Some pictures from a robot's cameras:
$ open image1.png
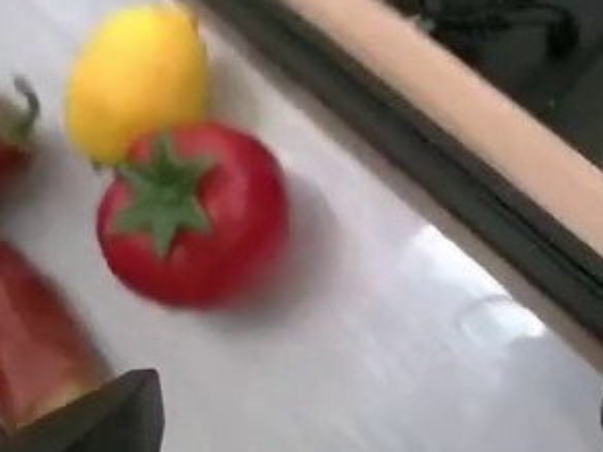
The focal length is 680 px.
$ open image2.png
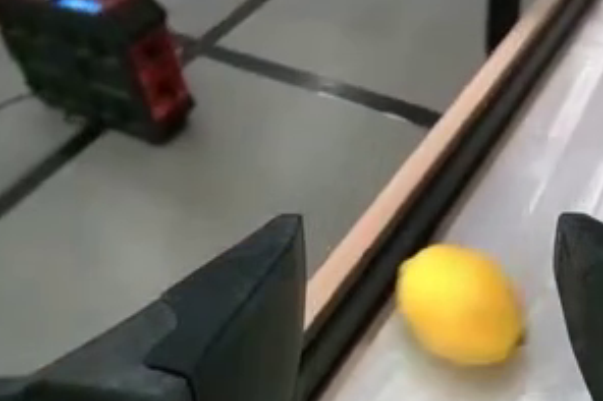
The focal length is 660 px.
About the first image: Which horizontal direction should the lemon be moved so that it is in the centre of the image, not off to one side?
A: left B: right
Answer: B
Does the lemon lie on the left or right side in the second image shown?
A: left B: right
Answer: B
